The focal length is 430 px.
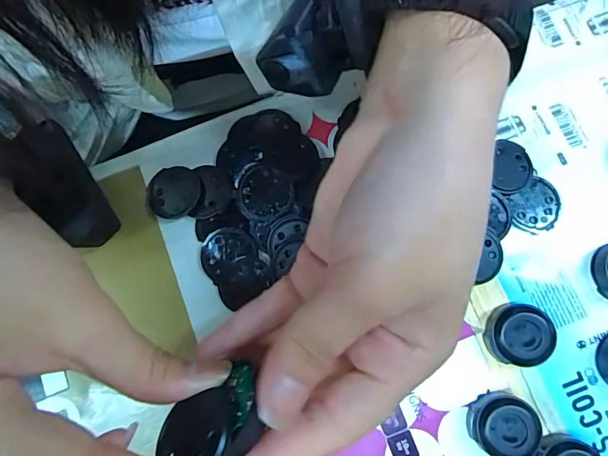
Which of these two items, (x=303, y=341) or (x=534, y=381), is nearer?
(x=303, y=341)

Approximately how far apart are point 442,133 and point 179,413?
0.120 meters

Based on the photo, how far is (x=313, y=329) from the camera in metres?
0.120

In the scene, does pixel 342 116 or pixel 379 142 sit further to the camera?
pixel 342 116

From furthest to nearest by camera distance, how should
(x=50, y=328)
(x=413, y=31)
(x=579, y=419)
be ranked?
(x=579, y=419), (x=413, y=31), (x=50, y=328)

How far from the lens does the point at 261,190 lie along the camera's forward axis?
8.74 inches

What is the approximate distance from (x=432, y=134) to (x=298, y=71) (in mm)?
75

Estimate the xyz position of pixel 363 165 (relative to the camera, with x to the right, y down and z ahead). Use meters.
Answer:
(0.018, -0.019, 0.129)

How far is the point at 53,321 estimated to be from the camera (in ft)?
0.375

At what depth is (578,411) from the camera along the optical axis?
21.3 centimetres

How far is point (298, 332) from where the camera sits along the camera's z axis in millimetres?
122

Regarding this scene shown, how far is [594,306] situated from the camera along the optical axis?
0.221m

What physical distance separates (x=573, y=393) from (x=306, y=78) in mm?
200

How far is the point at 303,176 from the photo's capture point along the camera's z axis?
223mm

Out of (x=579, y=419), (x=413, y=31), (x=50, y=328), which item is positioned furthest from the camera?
(x=579, y=419)

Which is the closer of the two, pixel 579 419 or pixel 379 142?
pixel 379 142

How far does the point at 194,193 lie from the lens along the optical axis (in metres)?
0.228

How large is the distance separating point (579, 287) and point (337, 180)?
0.160 m

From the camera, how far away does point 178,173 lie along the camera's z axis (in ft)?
0.759

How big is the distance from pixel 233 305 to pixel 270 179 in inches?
2.68

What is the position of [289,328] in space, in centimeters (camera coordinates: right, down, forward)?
(-0.4, 2.9, 12.3)

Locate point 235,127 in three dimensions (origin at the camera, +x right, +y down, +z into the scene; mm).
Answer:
(-38, -56, 237)
